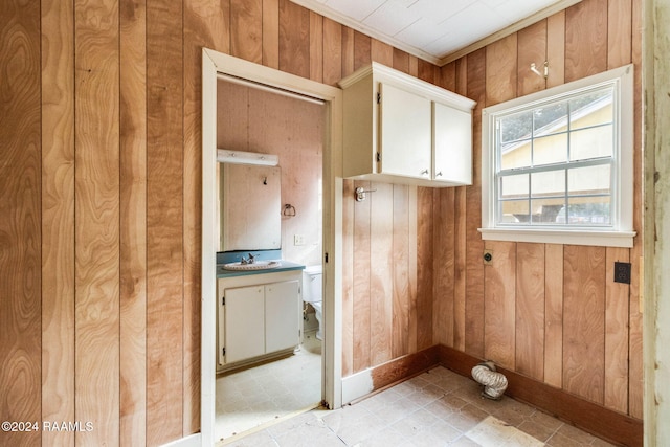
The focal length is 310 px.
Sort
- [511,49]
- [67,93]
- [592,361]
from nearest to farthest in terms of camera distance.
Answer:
1. [67,93]
2. [592,361]
3. [511,49]

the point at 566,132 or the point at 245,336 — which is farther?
the point at 245,336

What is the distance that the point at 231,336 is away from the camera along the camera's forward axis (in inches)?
101

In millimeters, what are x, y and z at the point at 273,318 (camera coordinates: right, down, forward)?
(-549, 854, 2777)

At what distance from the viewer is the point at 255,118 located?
314cm

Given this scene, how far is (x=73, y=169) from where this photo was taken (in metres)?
1.36

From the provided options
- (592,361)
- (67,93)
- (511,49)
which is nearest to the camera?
(67,93)

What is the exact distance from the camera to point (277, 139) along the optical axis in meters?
3.29

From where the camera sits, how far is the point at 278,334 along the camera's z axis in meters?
2.81

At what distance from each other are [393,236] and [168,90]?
1749 mm

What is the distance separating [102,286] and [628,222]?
2.75 m

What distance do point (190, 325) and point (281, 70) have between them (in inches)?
60.7

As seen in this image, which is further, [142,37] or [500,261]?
[500,261]

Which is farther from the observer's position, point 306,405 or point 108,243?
point 306,405

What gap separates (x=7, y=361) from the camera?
1256 mm

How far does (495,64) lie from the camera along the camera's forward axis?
7.71 ft

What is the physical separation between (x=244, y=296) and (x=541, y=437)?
224cm

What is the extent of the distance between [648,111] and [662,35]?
0.10 metres

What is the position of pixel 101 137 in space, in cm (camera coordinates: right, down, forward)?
(-106, -39, 140)

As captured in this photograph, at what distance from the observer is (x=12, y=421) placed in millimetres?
1264

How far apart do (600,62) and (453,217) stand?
1.33 metres

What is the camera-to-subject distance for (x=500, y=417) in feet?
6.61

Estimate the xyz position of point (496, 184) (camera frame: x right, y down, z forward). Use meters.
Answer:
(1.25, -0.30, 2.40)
